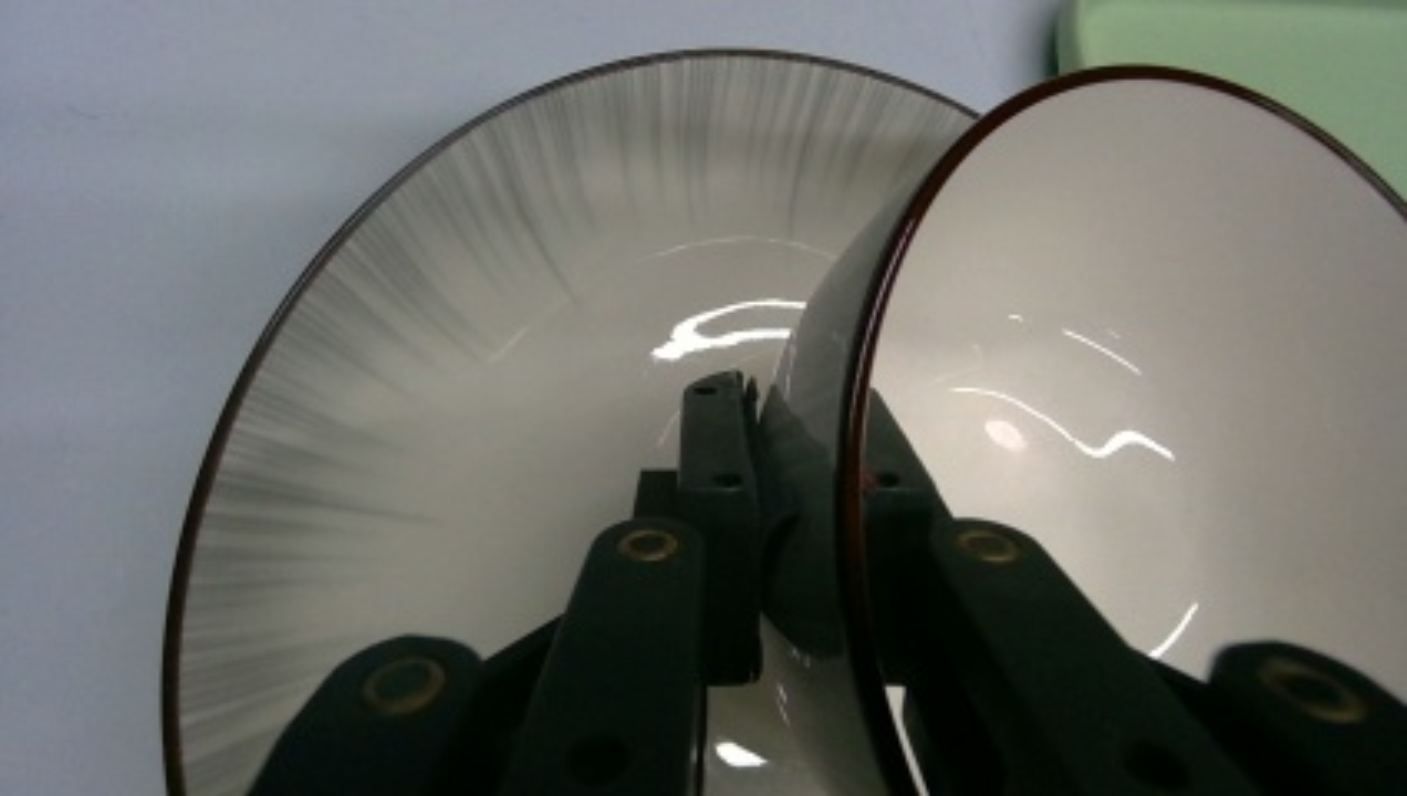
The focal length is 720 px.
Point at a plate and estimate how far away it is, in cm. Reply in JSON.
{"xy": [582, 260], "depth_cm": 12.9}
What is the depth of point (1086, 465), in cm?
14.9
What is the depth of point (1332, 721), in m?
0.054
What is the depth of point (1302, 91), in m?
0.212
